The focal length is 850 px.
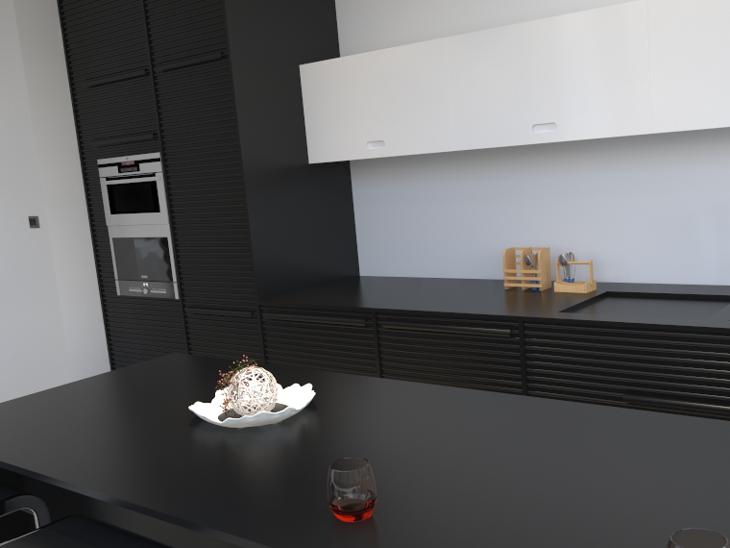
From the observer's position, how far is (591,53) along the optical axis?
11.6 ft

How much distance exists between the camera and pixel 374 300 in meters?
4.06

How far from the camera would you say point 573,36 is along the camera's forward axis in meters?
3.56

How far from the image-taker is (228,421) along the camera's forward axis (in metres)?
2.21

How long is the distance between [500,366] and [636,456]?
1680mm

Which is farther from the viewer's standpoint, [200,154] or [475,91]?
[200,154]

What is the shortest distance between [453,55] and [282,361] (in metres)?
1.70

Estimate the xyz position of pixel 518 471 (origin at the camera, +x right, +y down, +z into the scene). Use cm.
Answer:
(32, 42, 178)

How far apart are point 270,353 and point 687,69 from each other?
2.35 m

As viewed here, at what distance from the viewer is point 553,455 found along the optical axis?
1.85 meters

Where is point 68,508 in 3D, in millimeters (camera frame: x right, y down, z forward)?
(-924, 730, 2627)

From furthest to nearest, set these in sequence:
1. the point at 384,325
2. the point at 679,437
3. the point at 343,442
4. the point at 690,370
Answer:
the point at 384,325 → the point at 690,370 → the point at 343,442 → the point at 679,437

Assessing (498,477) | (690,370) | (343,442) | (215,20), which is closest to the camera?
(498,477)

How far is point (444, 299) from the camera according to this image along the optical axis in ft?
12.8

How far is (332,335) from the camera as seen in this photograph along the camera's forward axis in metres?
4.06

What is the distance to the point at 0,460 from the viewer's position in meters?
2.15

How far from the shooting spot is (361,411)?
90.7 inches

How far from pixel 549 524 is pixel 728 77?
7.54 feet

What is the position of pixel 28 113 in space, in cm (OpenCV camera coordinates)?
(-192, -91, 491)

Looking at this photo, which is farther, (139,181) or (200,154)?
(139,181)

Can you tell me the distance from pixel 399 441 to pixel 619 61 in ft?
6.95

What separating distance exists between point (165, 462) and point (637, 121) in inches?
93.3

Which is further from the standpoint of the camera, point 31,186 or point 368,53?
point 31,186
